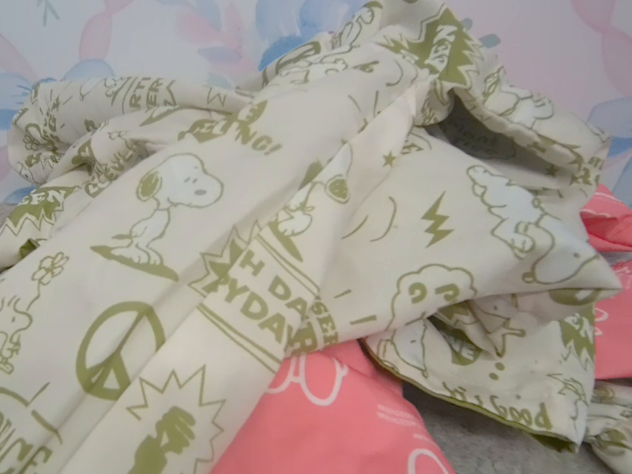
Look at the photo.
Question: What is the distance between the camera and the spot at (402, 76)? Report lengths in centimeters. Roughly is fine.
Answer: 24

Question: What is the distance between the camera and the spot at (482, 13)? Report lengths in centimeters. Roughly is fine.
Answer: 47

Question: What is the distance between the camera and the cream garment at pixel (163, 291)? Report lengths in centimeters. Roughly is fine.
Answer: 14

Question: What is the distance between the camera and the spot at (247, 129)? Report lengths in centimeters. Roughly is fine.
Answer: 20

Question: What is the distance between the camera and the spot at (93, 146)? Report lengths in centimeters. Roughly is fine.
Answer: 28

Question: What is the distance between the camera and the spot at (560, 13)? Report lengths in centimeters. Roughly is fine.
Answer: 48

